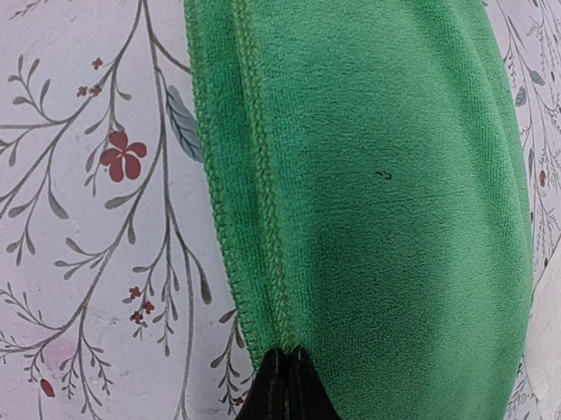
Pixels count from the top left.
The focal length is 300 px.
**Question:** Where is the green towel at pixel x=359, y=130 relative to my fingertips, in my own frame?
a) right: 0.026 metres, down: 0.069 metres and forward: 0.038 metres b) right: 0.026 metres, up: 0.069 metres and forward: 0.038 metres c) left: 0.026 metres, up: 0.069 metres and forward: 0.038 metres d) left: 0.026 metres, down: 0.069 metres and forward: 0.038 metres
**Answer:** b

